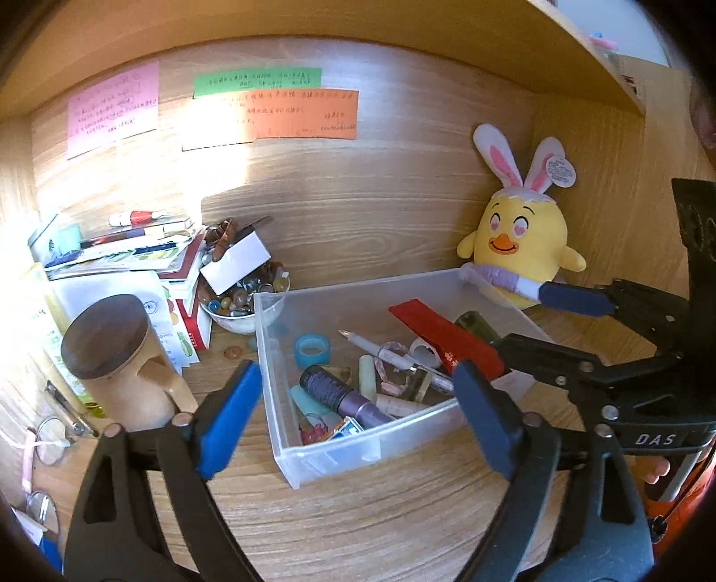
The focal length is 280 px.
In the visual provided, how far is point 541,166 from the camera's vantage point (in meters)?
0.320

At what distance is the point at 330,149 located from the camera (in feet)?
0.983

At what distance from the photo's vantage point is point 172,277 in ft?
0.672

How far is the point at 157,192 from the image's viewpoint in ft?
0.815

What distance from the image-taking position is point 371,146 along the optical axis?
0.312 meters

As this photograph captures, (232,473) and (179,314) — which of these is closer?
(232,473)

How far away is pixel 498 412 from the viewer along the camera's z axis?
0.068m

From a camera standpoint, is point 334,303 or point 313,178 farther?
point 313,178

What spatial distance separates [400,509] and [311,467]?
82mm

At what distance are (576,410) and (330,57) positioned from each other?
49.8cm

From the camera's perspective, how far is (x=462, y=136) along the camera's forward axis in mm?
336

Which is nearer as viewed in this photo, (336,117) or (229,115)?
(229,115)

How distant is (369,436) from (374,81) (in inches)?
14.12

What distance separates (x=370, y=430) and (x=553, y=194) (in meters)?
0.438

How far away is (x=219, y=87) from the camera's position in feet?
0.694

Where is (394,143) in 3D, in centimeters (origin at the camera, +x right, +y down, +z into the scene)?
(4.8, -18.9, 32.0)

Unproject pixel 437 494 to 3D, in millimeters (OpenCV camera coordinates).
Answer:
(64, 164, 169)
